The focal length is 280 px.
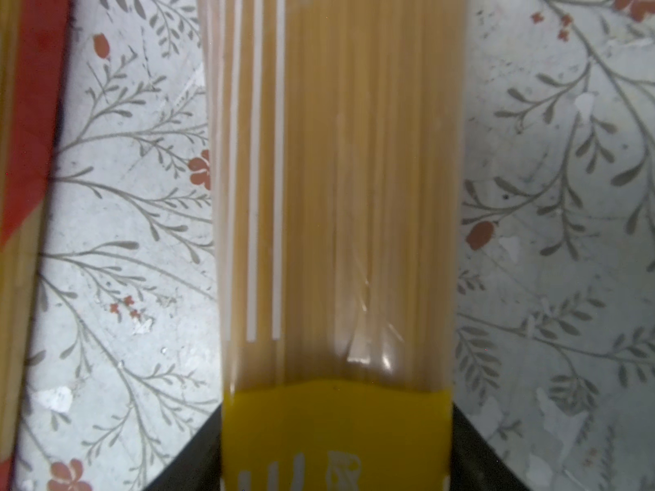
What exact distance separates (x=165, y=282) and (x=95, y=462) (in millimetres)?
70

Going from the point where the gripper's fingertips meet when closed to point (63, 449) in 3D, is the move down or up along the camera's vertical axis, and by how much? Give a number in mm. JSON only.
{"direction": "down", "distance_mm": 25}

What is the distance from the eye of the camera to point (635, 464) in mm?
90

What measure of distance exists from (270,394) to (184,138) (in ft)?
0.300

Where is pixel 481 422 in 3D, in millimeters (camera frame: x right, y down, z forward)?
(54, 58, 95)

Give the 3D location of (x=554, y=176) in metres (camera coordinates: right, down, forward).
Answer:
(0.080, -0.023, 0.092)

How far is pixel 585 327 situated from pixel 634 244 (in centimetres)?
3.1

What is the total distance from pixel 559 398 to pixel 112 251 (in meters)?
0.170

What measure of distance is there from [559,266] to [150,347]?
15.1 centimetres

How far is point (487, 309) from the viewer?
0.095 m

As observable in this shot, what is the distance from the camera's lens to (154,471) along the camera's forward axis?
108 mm

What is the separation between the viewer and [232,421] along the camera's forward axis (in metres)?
0.062

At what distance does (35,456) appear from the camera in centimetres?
11.2

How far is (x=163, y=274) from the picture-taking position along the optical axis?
4.20 inches

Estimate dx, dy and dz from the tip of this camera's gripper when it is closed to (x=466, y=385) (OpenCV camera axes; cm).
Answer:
(4.6, -0.2, 0.1)

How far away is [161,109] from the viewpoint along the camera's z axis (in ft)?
0.349

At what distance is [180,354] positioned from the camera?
106 mm

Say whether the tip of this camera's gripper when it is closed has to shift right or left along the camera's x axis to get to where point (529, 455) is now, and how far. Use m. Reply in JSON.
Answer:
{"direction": "right", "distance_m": 0.067}

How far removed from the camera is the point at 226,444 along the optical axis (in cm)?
6.3

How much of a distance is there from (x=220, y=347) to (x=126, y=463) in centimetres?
5.5

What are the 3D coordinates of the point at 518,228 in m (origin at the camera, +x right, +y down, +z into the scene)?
(0.067, -0.006, 0.094)

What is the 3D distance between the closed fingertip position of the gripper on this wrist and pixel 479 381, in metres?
0.051
